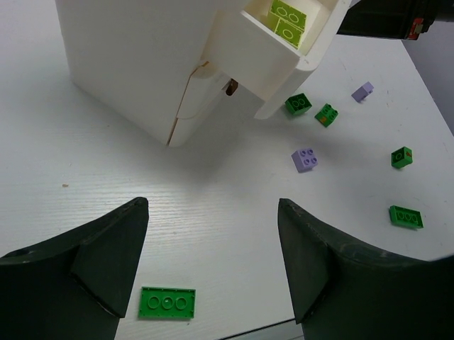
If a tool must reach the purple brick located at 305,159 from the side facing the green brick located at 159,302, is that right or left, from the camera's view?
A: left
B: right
A

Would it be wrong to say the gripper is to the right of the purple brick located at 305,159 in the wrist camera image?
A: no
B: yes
B

